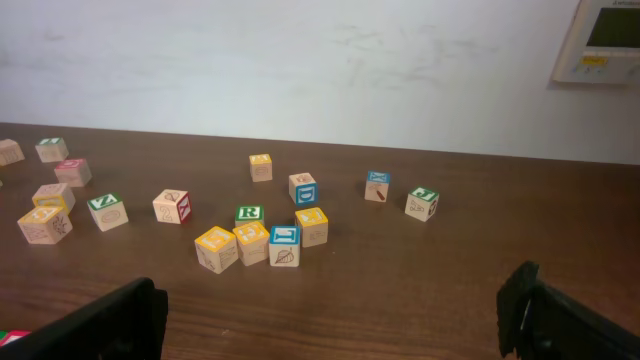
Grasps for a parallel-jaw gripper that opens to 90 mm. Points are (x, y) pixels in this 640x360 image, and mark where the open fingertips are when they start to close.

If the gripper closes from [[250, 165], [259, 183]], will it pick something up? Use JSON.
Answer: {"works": true}

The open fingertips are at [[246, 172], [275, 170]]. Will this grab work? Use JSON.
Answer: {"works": true}

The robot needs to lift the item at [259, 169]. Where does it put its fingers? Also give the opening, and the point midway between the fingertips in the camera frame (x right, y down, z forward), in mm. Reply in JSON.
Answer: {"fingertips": [[244, 174], [277, 171]], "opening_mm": 51, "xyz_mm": [-87, -9, 504]}

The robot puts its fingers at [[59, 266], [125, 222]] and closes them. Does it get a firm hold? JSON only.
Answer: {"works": false, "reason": "misses"}

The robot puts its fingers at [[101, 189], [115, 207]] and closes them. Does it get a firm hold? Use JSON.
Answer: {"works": false, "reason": "misses"}

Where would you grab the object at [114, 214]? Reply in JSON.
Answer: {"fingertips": [[80, 238], [136, 202]]}

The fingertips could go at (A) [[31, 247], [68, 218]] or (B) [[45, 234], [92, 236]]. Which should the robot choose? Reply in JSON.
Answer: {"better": "A", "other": "finger_hits_object"}

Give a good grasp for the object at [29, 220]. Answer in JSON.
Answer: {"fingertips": [[0, 247], [89, 214]]}

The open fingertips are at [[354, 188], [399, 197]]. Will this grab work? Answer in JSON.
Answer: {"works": true}

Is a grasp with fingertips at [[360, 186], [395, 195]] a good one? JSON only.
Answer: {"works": true}

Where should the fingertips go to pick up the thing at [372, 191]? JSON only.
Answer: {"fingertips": [[359, 189], [394, 195]]}

